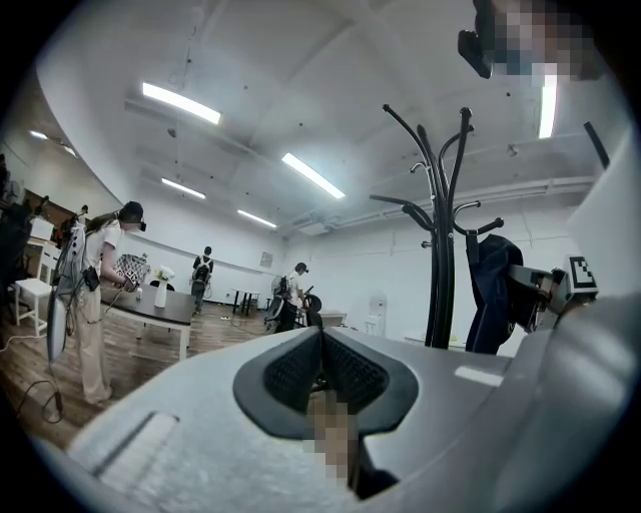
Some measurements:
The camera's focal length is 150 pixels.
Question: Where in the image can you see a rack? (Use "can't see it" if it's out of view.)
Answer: (441, 261)

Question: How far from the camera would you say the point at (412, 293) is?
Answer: 2.48 m

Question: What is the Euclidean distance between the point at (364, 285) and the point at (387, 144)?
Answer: 2.85 m

